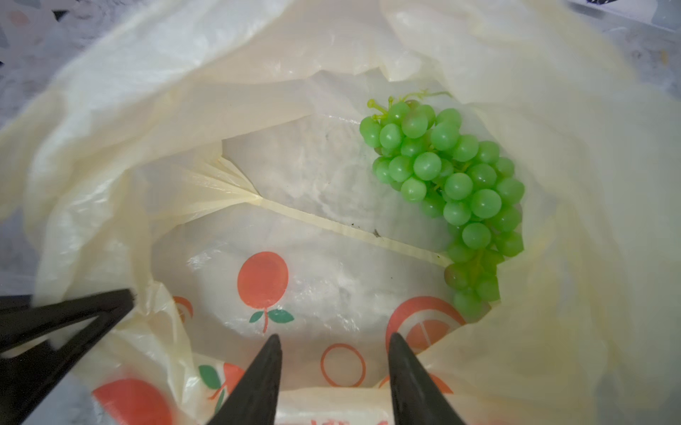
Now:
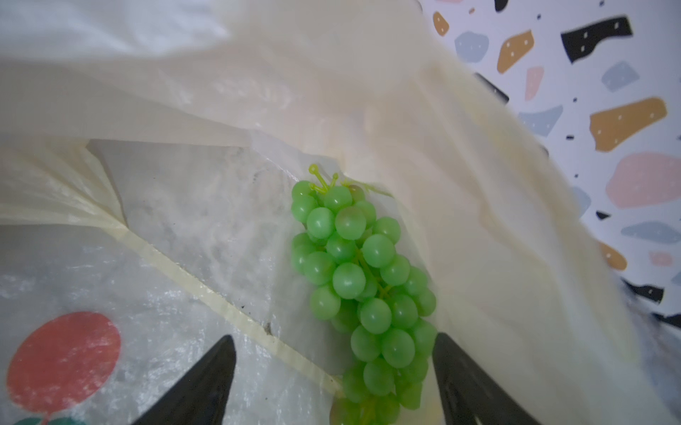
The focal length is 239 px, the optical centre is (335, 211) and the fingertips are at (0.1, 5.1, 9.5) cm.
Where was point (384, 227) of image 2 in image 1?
[444, 117]
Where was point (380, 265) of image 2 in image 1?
[449, 146]
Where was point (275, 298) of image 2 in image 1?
[374, 214]
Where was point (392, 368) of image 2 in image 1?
[486, 223]
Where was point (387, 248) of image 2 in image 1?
[451, 131]
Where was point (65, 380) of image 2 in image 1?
[266, 290]
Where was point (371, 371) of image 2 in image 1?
[468, 232]
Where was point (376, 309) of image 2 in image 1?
[458, 179]
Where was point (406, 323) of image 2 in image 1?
[487, 183]
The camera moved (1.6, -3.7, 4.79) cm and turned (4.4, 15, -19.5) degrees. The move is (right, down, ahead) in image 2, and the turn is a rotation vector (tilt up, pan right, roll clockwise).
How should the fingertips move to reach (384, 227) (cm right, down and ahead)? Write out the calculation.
Same point in image 1: (444, 117)
Lens distortion: small, but non-square pixels can throw off triangulation
Depth ≈ 14.8 cm
Right of the camera = (x - centre x) × depth / focal length = (384 - 335) × 14.8 / 239 = 3.0 cm
Down from the camera = (y - centre y) × depth / focal length = (227 - 211) × 14.8 / 239 = 1.0 cm
From the fingertips = (right, down, depth) - fingertips = (3.0, 1.0, 14.8) - (0.1, 5.1, 9.5) = (2.9, -4.1, 5.3) cm
Is that point where the fingertips would close? no
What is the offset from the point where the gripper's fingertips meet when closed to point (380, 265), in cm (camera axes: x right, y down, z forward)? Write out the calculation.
Same point in image 1: (449, 146)
Lens distortion: small, but non-square pixels can throw off triangulation
Depth ≈ 13.9 cm
Right of the camera ≈ 2.6 cm
Down from the camera ≈ 2.9 cm
From the fingertips = (right, down, depth) - fingertips = (2.6, 2.9, 13.9) - (0.1, 5.1, 9.5) = (2.5, -2.2, 4.4) cm
Is that point where the fingertips would close? no
